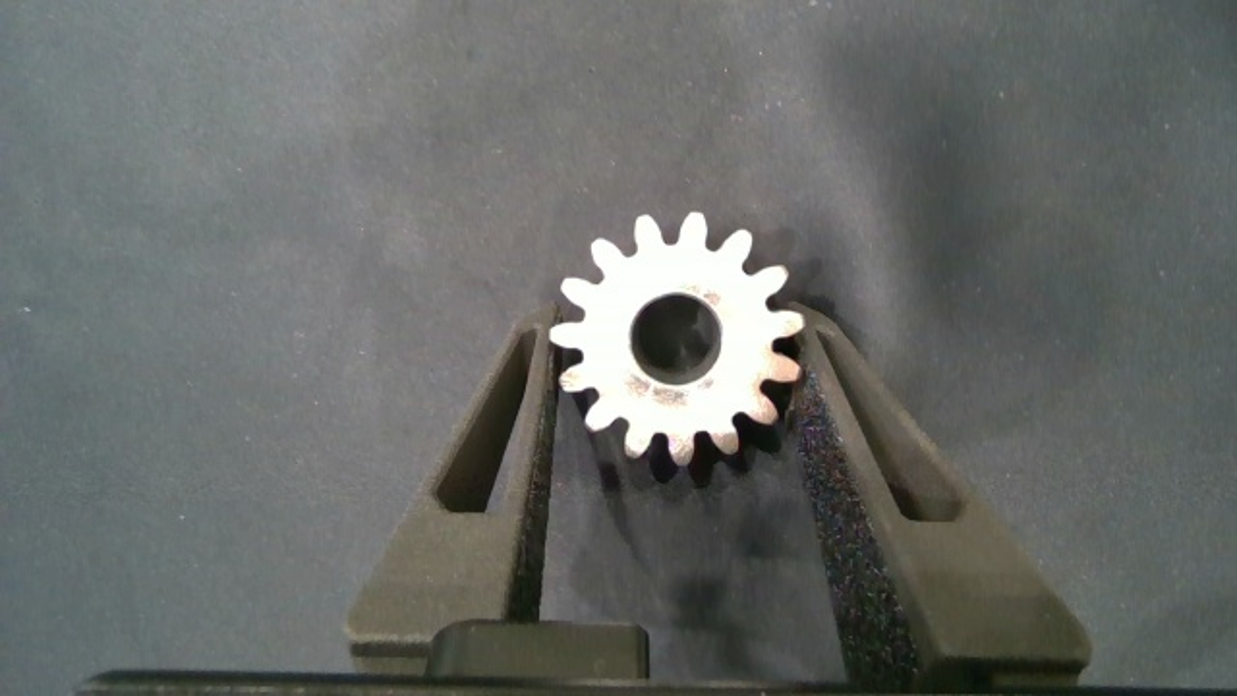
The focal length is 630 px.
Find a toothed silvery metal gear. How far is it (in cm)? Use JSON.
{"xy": [671, 403], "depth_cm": 10.9}
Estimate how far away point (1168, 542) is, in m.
0.125
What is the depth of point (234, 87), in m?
0.134
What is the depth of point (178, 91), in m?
0.136
